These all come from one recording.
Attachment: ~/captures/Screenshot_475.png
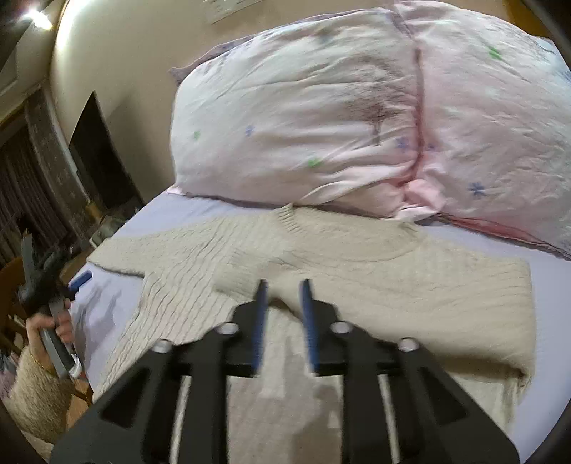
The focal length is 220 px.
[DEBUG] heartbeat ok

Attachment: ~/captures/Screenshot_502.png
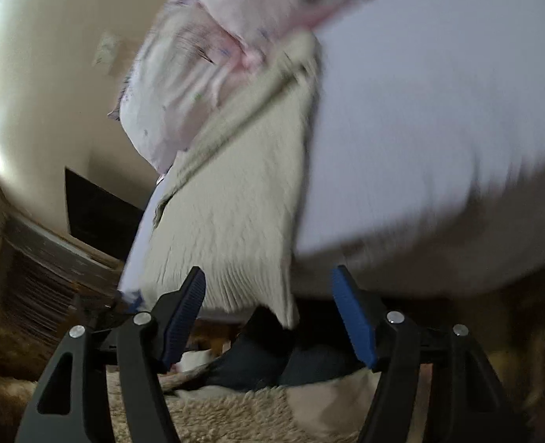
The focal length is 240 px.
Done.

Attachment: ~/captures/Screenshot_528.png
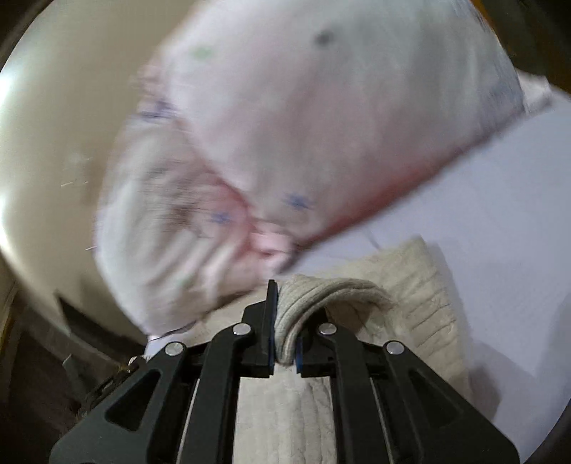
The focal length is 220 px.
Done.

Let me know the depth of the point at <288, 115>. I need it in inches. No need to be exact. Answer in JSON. {"estimate_in": 7}
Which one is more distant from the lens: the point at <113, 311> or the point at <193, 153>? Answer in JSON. {"estimate": "point at <113, 311>"}
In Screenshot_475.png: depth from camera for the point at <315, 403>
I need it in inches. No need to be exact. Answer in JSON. {"estimate_in": 5}
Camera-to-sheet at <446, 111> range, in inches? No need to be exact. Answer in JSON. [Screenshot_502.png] {"estimate_in": 5}
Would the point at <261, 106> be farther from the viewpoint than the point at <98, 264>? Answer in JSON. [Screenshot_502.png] {"estimate": false}
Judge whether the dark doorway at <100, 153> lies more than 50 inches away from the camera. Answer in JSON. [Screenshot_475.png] {"estimate": false}
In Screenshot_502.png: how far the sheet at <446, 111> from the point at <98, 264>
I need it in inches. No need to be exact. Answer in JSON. {"estimate_in": 120}
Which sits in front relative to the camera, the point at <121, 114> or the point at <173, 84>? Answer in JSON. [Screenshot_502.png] {"estimate": "point at <173, 84>"}
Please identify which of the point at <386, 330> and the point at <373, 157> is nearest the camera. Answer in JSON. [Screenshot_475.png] {"estimate": "point at <386, 330>"}
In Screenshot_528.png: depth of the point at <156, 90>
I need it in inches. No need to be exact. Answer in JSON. {"estimate_in": 11}
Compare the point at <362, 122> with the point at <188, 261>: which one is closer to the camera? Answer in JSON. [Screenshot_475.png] {"estimate": "point at <362, 122>"}
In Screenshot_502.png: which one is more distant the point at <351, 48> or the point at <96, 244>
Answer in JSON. {"estimate": "point at <96, 244>"}
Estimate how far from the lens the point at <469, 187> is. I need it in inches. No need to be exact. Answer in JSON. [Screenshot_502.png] {"estimate_in": 4}
